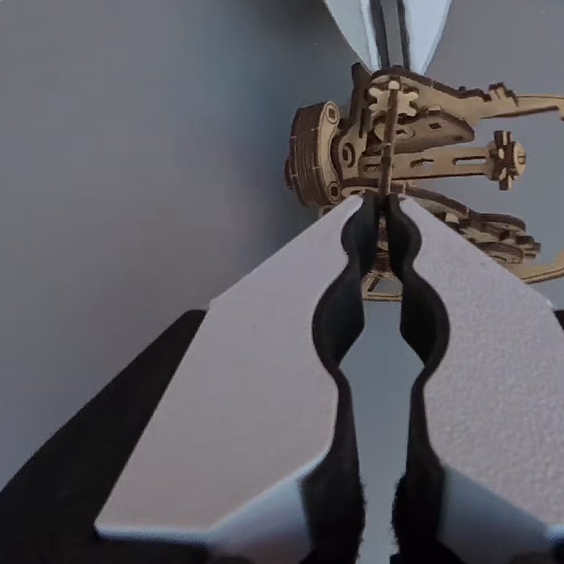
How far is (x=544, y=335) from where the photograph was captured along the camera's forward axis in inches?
3.33

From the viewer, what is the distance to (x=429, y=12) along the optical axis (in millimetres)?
166

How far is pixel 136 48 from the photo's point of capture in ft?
0.784

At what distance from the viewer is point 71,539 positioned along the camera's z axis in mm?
70
